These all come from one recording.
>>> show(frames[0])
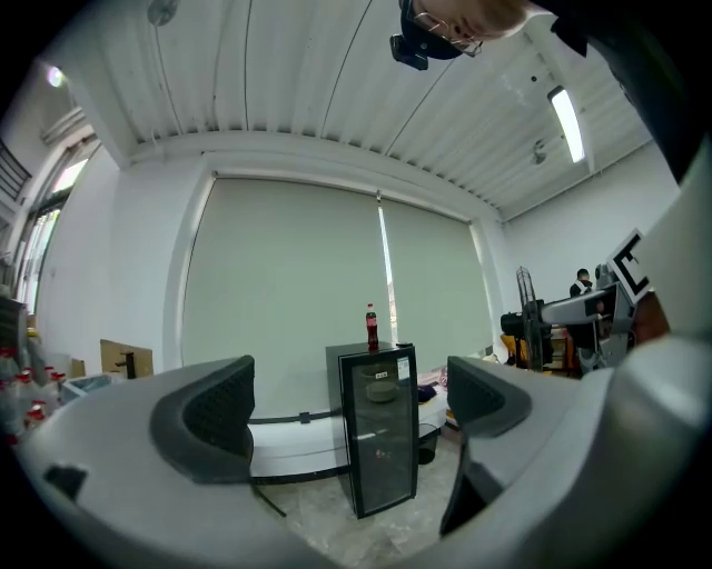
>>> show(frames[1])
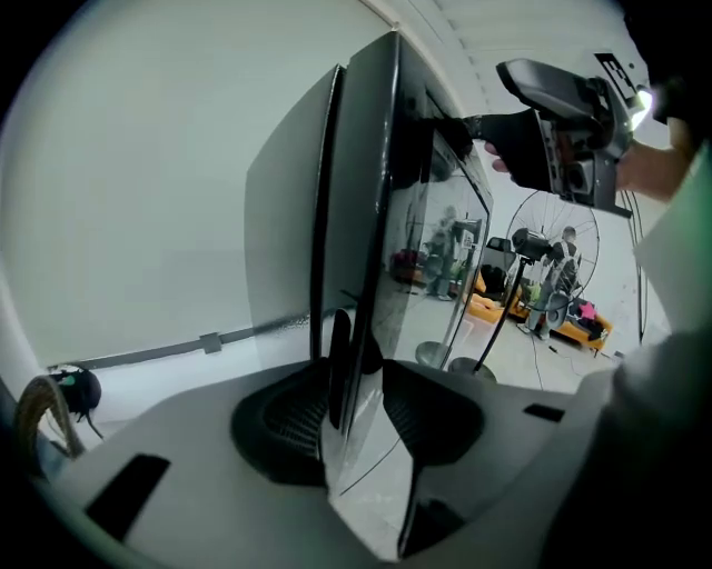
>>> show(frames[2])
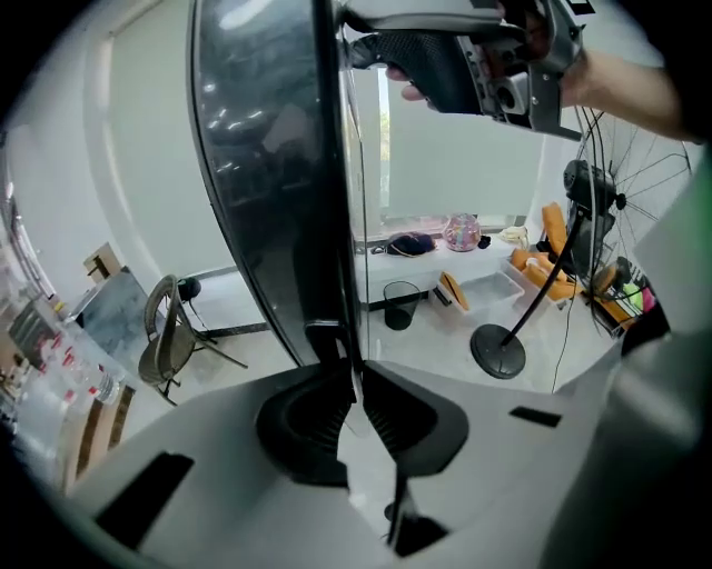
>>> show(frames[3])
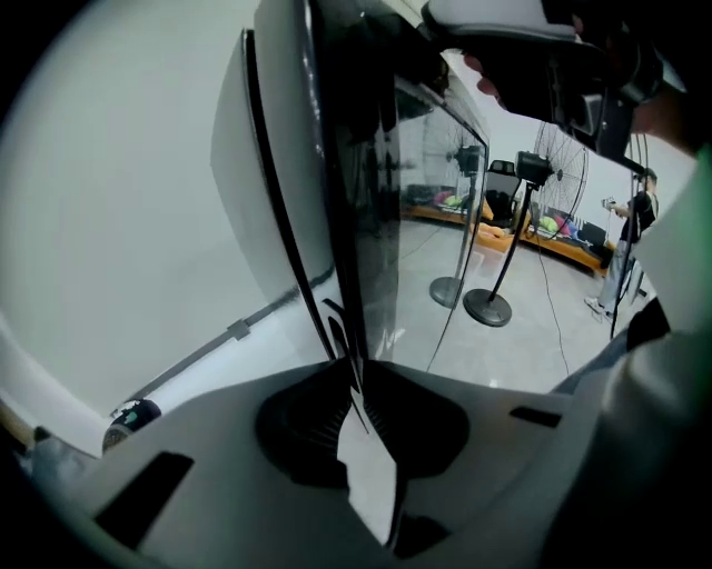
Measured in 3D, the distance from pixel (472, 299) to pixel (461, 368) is 59 cm.
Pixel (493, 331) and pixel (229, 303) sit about 156 cm from each other.
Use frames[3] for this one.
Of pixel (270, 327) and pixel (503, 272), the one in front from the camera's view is pixel (270, 327).
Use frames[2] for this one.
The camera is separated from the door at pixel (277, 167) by 6 cm.
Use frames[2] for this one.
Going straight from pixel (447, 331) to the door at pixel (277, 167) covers 123 cm.
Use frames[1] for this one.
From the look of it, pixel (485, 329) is 135 cm from the camera.
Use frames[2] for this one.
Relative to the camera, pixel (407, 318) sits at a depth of 105 cm.
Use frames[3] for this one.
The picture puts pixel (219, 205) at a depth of 43 cm.
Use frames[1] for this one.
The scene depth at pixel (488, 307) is 143 cm.
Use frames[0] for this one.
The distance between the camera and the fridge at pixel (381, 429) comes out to 63 cm.
